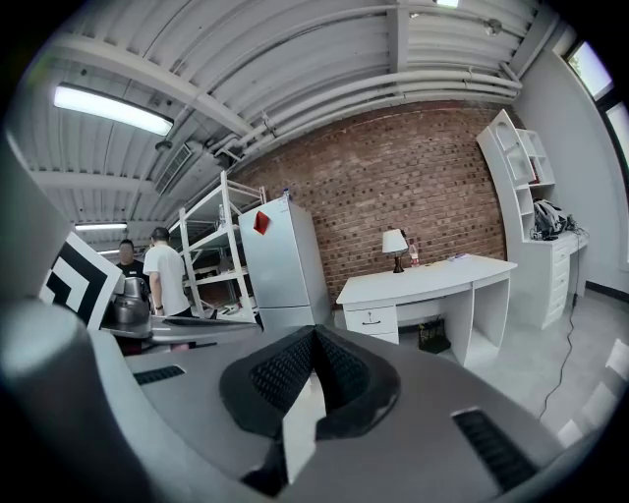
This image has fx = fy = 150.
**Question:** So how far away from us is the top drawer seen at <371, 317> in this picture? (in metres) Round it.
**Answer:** 0.8m

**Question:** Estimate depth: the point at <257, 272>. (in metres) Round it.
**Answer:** 1.2m

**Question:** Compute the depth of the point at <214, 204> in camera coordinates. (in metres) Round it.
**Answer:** 1.5m

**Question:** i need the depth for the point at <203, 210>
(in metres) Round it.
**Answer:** 1.5m

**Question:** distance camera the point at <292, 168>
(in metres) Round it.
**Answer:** 1.6m

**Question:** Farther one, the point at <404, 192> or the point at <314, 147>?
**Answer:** the point at <314, 147>

